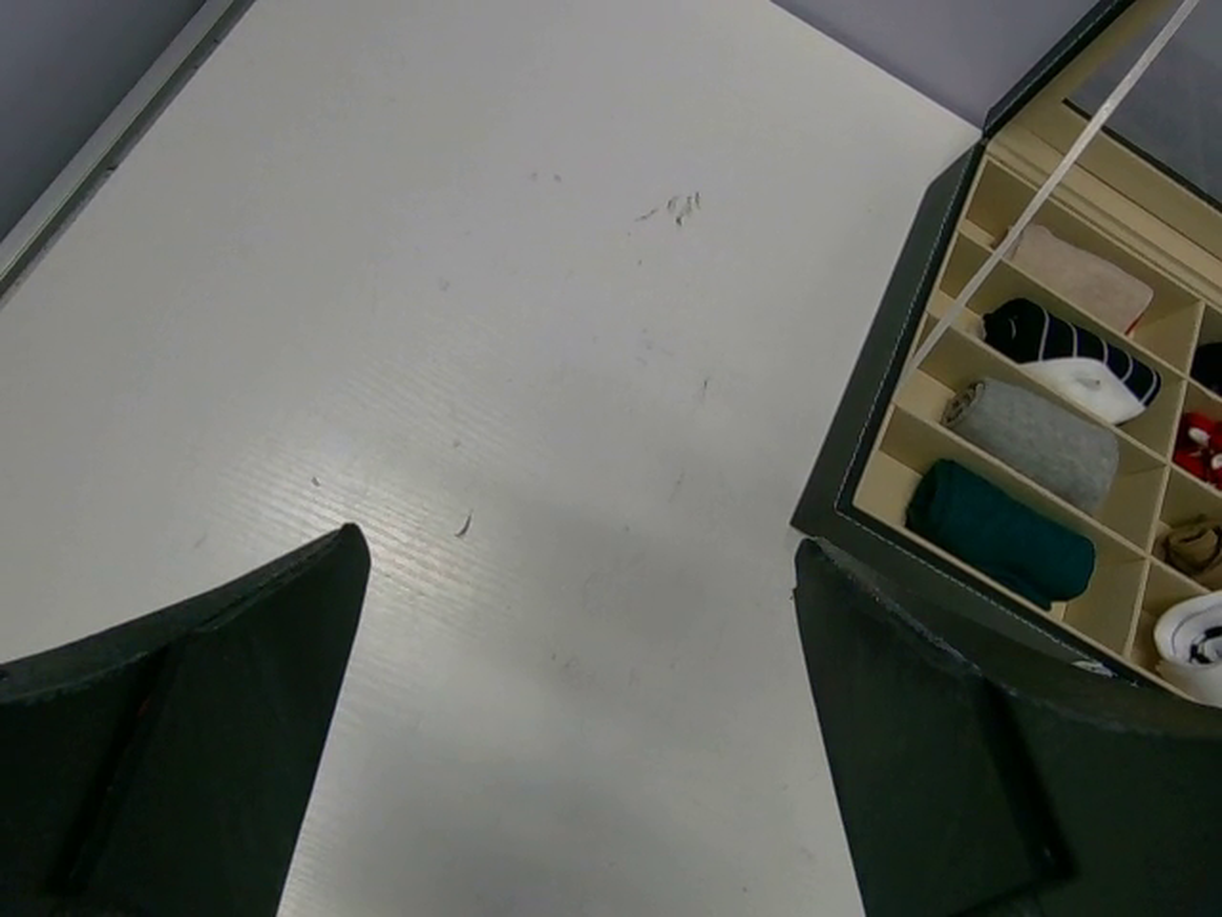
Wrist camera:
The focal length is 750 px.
### What would you say the width of the teal roll @ x=1033, y=554 is?
41 mm.

### Guess the length of the teal roll @ x=1033, y=554.
96 mm.

### Estimate how far from the lens the teal roll @ x=1033, y=554 is.
369 mm.

